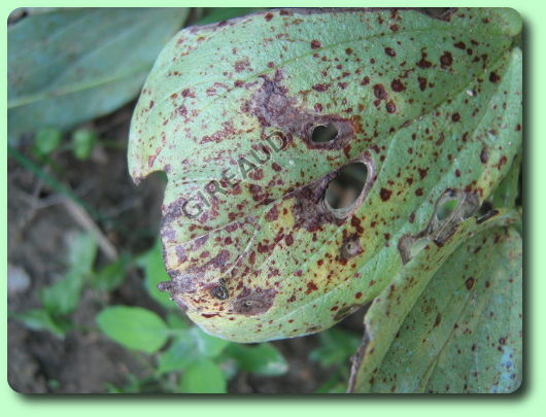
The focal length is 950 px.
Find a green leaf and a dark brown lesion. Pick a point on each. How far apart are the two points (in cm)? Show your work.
Green leaf: pixel (313, 187), depth ≈ 15.6 cm
Dark brown lesion: pixel (296, 116), depth ≈ 15.4 cm
Gap in the image plane ≈ 1.2 cm
Depth gap = 15.6 - 15.4 = 0.2 cm
Total distance = √(gap in the image plane² + depth gap²) = √(1.2² + 0.2²) = 1.2 cm
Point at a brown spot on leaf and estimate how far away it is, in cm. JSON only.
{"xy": [254, 302], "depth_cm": 15.6}
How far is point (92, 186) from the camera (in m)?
0.219
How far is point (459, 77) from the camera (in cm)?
16.1
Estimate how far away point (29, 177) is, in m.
0.219
